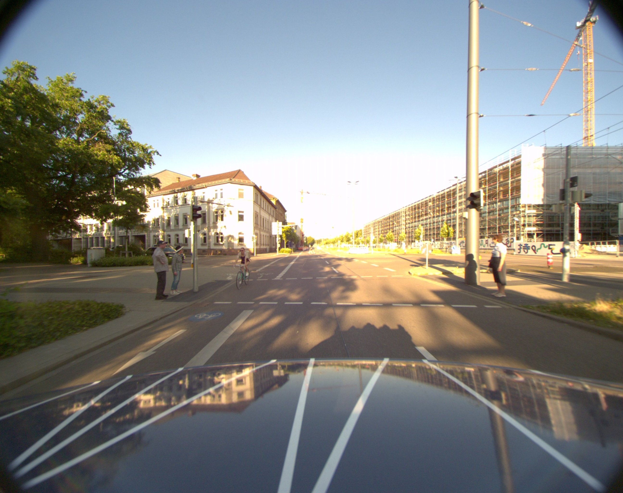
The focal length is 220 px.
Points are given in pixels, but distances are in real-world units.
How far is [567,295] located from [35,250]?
127ft

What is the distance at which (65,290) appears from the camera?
8.21 meters

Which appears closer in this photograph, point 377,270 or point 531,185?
point 377,270

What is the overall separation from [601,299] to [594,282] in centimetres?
378

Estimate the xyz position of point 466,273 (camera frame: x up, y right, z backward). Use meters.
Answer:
(-0.84, 5.38, -7.67)

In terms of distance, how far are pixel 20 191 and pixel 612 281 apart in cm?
4729

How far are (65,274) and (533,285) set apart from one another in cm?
2304

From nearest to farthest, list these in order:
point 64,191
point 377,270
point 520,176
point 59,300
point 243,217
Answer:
point 59,300, point 377,270, point 64,191, point 243,217, point 520,176

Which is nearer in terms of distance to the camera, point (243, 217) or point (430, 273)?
point (430, 273)

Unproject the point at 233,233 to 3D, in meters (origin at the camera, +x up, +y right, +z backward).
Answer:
(2.54, -12.99, -36.04)

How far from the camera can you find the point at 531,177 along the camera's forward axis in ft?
147

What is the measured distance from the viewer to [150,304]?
263 inches

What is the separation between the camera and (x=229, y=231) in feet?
118

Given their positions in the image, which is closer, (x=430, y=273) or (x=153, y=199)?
(x=430, y=273)

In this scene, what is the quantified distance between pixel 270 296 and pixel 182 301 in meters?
2.78

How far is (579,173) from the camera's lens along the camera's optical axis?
45075 mm

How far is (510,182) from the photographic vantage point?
47852mm

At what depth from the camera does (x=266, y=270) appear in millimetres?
14876

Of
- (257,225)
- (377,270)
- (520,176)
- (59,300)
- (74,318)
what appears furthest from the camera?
(520,176)

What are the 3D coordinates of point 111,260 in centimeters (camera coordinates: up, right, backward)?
(-91, -1540, -1675)

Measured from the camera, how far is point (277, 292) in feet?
26.3

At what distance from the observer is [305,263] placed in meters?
19.2

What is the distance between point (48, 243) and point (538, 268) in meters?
42.2
